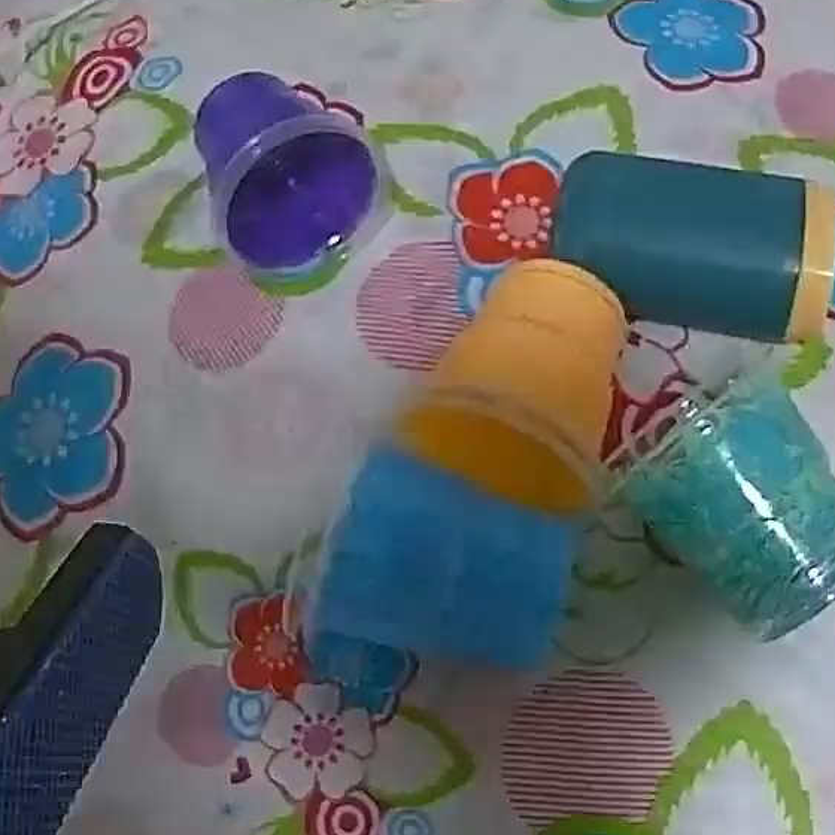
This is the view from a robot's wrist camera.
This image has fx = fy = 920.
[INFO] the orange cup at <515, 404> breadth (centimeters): 6
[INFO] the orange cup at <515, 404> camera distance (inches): 11
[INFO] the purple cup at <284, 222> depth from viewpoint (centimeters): 40
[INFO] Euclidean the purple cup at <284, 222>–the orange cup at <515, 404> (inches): 7
